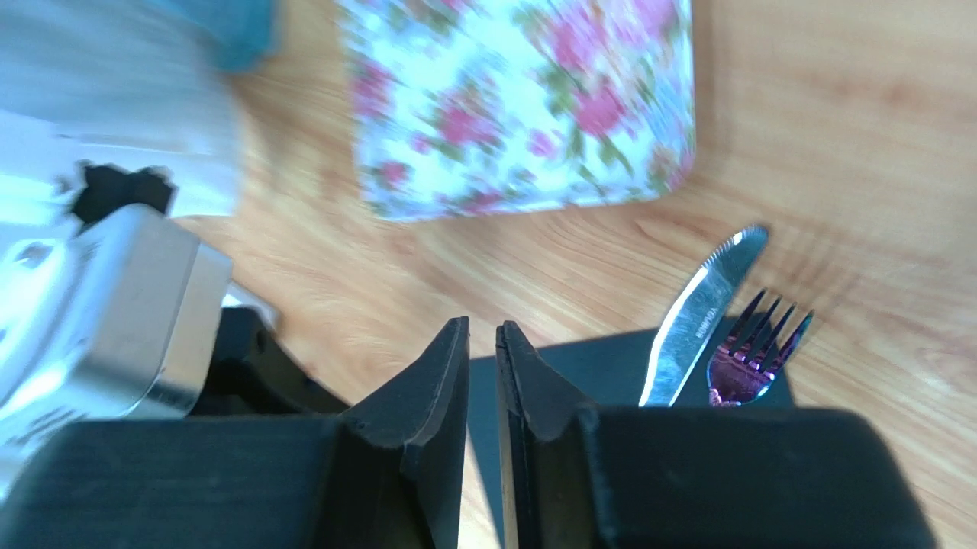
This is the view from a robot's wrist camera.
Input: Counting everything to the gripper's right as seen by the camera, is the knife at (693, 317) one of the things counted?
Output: Yes
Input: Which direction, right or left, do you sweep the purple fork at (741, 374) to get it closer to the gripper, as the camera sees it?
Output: Left
